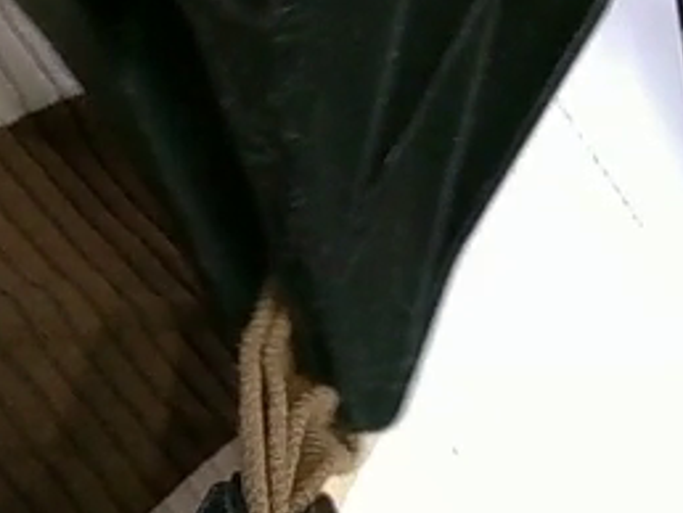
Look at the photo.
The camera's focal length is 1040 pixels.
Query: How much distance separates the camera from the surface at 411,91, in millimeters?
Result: It's roughly 144 mm from the lens.
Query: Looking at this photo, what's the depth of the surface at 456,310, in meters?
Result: It's roughly 0.249 m from the lens.
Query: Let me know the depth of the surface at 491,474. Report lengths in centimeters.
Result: I'd say 23.0 cm.
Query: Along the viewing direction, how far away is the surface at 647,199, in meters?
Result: 0.335 m from the camera.
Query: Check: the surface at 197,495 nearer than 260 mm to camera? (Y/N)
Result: Y
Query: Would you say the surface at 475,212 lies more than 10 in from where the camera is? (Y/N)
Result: N
